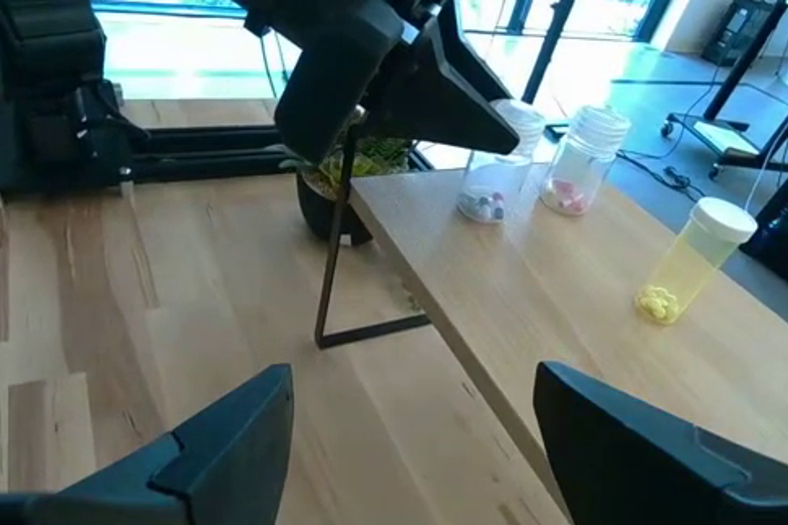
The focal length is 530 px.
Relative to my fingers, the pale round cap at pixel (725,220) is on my right.
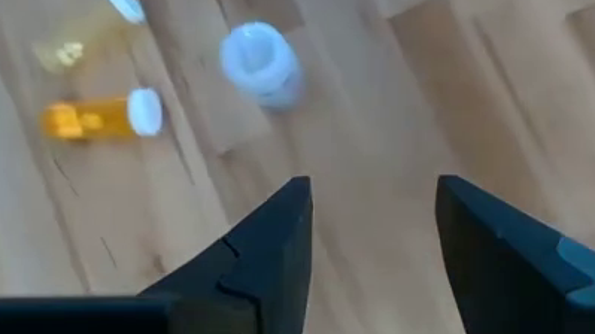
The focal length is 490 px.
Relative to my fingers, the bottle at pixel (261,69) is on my left.
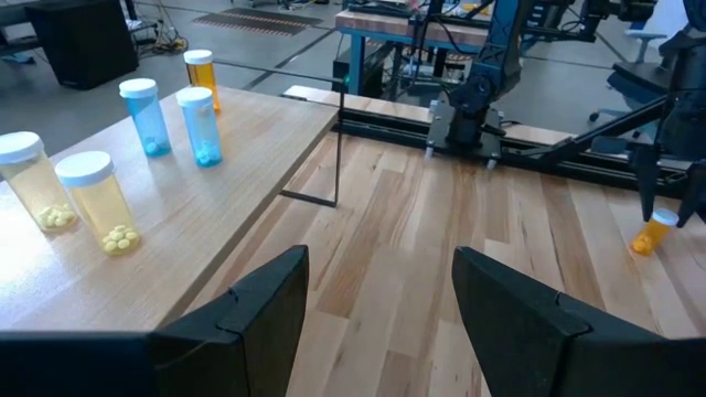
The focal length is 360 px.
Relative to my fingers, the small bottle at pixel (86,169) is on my left.
